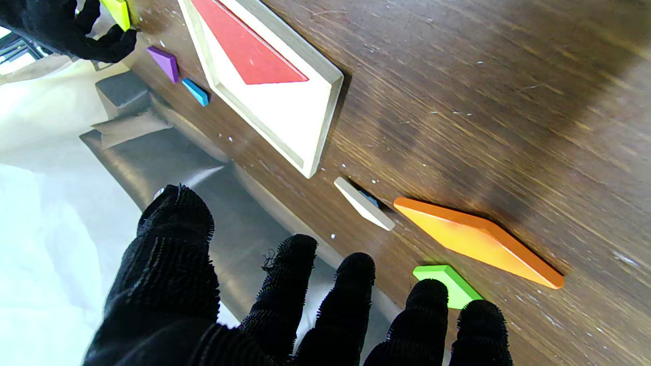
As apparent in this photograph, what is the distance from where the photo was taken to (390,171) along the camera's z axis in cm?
20.3

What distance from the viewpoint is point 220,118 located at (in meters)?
0.45

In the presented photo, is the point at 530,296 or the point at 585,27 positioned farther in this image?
the point at 530,296

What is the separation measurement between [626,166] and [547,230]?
0.05m

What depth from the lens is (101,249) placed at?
0.54 m

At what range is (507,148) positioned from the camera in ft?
0.41

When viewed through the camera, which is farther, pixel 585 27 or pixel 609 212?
pixel 609 212

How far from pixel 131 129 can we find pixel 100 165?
0.382 feet

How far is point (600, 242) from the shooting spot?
0.406 feet

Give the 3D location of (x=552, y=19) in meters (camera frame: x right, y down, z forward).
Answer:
(0.067, -0.048, 0.086)

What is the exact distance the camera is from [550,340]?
0.21 meters

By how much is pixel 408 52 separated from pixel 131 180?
0.69m

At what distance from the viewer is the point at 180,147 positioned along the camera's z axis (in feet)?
2.21

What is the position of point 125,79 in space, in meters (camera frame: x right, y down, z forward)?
(-0.556, -0.286, 0.778)

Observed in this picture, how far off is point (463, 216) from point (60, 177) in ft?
2.66

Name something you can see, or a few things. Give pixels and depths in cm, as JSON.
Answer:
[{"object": "orange parallelogram", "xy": [477, 241], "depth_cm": 17.0}]

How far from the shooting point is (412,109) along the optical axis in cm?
14.9

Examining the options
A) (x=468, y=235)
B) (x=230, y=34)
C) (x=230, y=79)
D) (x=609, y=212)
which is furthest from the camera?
(x=230, y=79)
